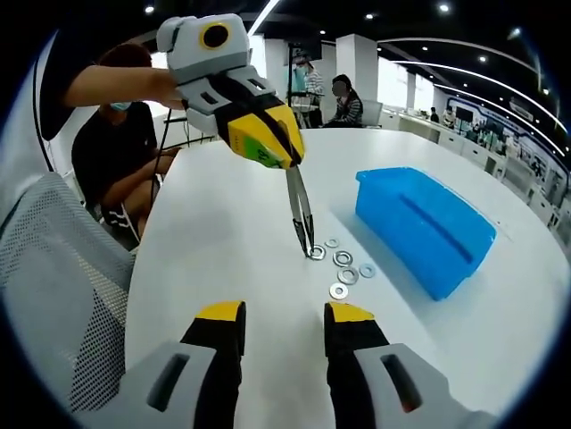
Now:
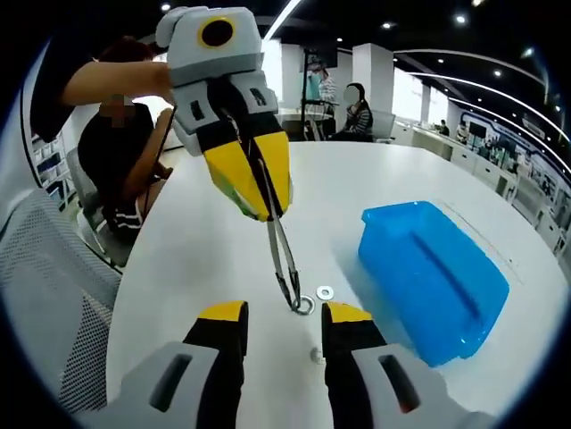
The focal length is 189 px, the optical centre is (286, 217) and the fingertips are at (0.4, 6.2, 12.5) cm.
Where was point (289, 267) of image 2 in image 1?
[304, 213]
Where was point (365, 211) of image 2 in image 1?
[358, 173]
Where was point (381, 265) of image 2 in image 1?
[378, 219]
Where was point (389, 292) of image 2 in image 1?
[387, 239]
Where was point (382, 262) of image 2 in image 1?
[378, 216]
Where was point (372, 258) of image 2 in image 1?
[369, 212]
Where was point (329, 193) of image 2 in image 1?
[325, 169]
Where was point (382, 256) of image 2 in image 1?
[378, 211]
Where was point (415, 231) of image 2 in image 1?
[405, 194]
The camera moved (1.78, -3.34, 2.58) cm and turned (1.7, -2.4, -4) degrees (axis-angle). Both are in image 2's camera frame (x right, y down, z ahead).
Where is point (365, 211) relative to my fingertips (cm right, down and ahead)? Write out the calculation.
Match in image 1: (358, 173)
Lens distortion: too large to triangulate
Depth by eye ≈ 17.4 cm
Right of the camera ≈ 7.7 cm
Down from the camera ≈ -0.6 cm
From the fingertips = (right, down, depth) − fingertips = (7.7, -0.6, 17.4) − (0.4, 6.2, 12.5) = (7.3, -6.8, 4.9) cm
If I closed now, would that point be between the fingertips? no
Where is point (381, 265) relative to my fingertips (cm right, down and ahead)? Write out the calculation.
Match in image 1: (378, 219)
Lens distortion: too large to triangulate
Depth by eye ≈ 15.7 cm
Right of the camera ≈ 8.9 cm
Down from the camera ≈ 4.5 cm
From the fingertips = (right, down, depth) − fingertips = (8.9, 4.5, 15.7) − (0.4, 6.2, 12.5) = (8.5, -1.7, 3.2) cm
If I closed now, would that point be between the fingertips? no
